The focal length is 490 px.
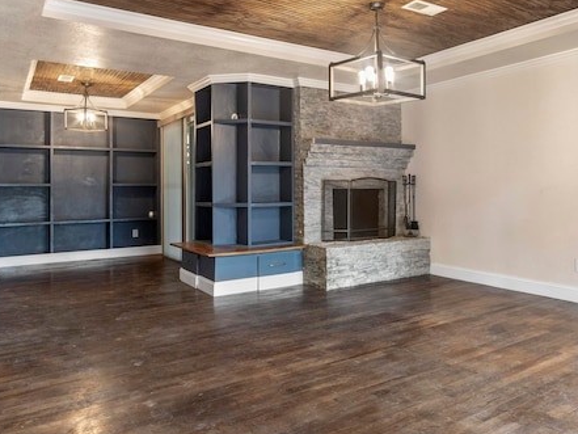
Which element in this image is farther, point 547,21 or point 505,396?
point 547,21

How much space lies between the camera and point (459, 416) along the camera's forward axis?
8.43 feet

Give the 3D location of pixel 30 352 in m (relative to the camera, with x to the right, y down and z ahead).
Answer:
(-1.91, 1.00, 3.74)

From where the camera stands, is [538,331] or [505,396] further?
[538,331]

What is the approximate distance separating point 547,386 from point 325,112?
4.30 metres

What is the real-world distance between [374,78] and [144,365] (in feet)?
8.86

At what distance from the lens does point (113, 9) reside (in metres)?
4.06

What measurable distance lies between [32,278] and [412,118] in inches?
222

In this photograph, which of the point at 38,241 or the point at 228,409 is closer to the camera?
the point at 228,409

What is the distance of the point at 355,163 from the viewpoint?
6427 millimetres

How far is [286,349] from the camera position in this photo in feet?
12.1

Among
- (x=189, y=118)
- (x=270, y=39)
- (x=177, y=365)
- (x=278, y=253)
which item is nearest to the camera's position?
(x=177, y=365)

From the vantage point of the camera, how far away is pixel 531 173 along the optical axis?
5.34m

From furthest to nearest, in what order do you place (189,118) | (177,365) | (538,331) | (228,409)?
(189,118)
(538,331)
(177,365)
(228,409)

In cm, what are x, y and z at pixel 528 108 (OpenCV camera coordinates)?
(268, -122, 532)

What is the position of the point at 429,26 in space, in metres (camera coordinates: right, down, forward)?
(1.32, -1.79, 4.50)

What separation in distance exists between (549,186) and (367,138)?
2.41 metres

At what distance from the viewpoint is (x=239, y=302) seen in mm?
5237

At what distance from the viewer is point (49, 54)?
16.0 ft

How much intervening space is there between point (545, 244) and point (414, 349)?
8.42 feet

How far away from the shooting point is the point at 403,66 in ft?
13.7

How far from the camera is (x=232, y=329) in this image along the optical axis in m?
4.22

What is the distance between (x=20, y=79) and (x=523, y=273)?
6.41m
